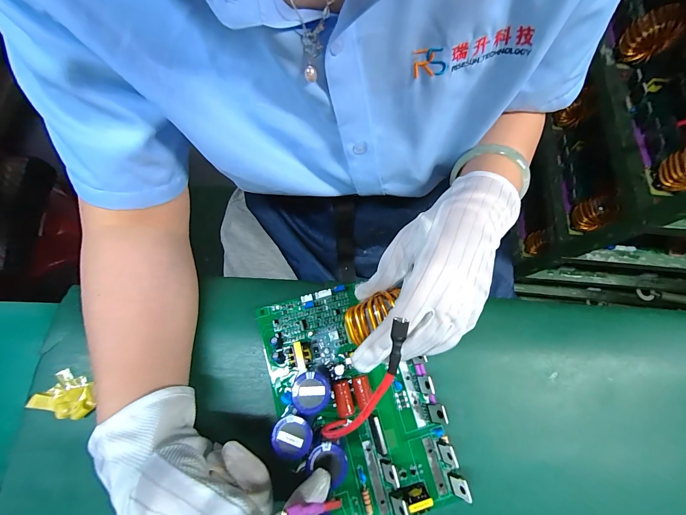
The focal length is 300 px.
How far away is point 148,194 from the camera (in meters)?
0.27

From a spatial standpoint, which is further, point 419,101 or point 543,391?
point 543,391

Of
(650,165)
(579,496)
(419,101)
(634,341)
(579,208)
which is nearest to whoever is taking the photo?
(419,101)

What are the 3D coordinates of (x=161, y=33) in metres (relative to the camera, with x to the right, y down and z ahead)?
(-0.123, -0.152, 0.207)

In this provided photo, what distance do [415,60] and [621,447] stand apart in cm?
38.2

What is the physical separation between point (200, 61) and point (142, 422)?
25.4 centimetres

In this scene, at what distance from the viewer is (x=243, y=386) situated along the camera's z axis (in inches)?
11.01

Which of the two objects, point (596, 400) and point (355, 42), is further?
point (596, 400)

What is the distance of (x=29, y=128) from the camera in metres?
1.19

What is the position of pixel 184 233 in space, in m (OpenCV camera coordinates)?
(-0.167, -0.025, 0.320)

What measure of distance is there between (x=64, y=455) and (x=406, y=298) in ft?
1.03

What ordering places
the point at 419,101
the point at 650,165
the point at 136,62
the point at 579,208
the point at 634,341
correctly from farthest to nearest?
the point at 579,208 → the point at 650,165 → the point at 634,341 → the point at 419,101 → the point at 136,62

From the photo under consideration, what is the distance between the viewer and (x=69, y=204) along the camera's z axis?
686 mm

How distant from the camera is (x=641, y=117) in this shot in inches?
14.99

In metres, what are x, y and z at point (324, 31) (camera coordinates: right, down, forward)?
(-0.012, -0.145, 0.196)

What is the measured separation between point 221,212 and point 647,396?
58.2 centimetres

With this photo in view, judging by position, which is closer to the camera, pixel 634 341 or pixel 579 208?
pixel 634 341

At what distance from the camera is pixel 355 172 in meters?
0.30

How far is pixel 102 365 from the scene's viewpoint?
8.73 inches

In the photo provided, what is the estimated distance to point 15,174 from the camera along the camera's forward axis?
57.6 centimetres

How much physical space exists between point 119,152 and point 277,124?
0.12m

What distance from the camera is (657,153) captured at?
0.36 metres

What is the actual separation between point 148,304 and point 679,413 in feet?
1.61
